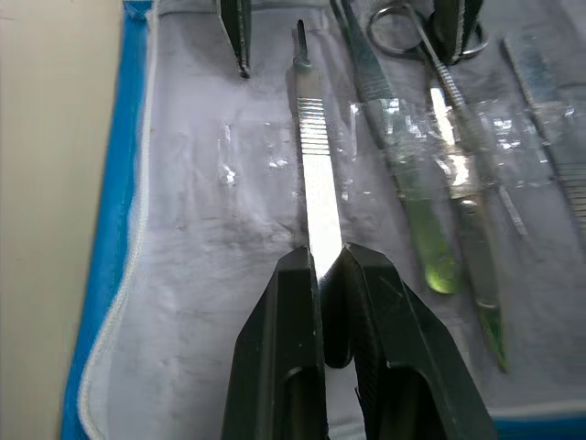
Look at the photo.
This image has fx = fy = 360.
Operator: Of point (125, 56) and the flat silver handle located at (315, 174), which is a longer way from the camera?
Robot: Point (125, 56)
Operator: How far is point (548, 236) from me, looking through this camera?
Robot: 0.112 m
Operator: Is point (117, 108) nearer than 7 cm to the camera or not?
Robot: No
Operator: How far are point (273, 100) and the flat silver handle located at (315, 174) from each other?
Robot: 0.034 m
